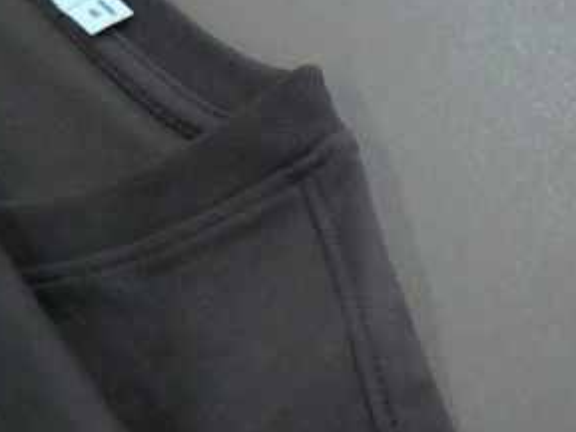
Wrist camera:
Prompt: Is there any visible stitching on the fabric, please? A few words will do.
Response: Yes, there is.

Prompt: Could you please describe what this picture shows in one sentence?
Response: A dark garment with a ribbed band and stitched seams lies on a plain greyish surface, with a small pale label visible near the top left.

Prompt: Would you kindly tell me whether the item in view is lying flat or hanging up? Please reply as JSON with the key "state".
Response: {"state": "lying flat"}

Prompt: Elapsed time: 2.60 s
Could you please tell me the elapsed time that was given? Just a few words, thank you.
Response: 2.60 s

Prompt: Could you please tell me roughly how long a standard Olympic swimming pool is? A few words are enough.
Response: 50 metres

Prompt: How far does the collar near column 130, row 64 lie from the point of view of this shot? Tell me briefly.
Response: Somewhere near 0.224 m.

